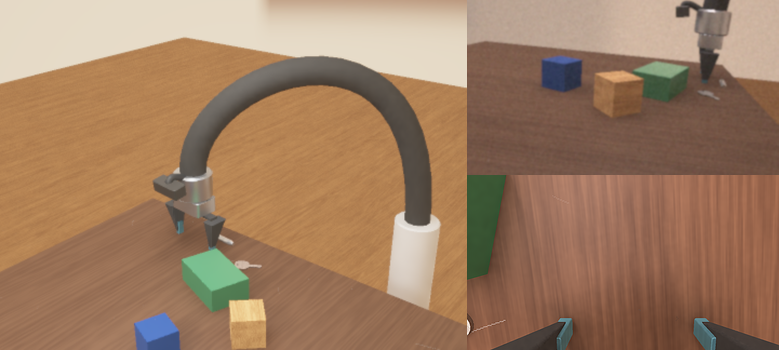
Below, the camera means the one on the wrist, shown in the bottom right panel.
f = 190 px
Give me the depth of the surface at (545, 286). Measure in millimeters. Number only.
136
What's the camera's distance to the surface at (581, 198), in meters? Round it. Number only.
0.13
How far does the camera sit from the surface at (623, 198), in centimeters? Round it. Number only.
13
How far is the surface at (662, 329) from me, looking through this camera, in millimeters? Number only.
141
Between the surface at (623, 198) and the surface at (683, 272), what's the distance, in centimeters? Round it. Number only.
7
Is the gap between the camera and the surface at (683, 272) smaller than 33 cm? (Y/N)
Y
